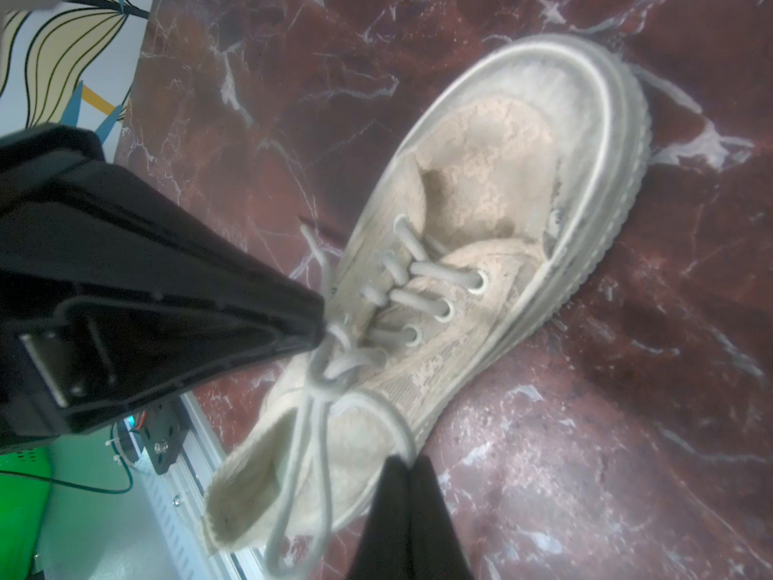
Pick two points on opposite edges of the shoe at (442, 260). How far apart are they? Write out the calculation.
Real size ~ 22.7 cm
Opposite edges: (205, 513), (626, 67)
Size in the image = sqrt((626 - 205)**2 + (513 - 67)**2) = 613 px
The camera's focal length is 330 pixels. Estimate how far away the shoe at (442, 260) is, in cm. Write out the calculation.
Depth = focal length * real size / size in the image = 330 * 22.7 / 613 = 12.2 cm
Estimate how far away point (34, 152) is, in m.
0.102
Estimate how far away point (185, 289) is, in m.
0.089
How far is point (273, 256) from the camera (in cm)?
26.0
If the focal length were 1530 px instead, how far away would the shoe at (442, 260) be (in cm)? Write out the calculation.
Depth = focal length * real size / size in the image = 1530 * 22.7 / 613 = 56.7 cm
